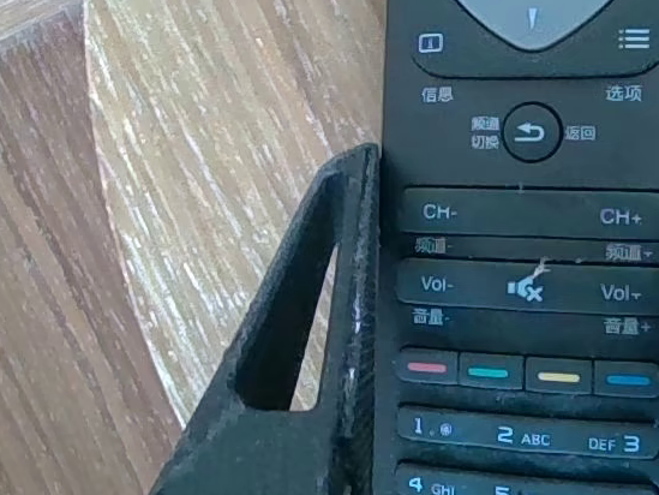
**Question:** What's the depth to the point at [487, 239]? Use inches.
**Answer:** Around 4.2 inches.

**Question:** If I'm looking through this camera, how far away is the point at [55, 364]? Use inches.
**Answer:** The depth is 10.0 inches.

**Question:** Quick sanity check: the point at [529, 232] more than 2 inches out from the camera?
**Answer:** Yes.

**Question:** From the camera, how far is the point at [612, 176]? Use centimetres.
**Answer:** Somewhere near 10.0 centimetres.

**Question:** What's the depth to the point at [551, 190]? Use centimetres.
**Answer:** 10.4 centimetres.

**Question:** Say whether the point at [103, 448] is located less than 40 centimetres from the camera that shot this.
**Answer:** Yes.

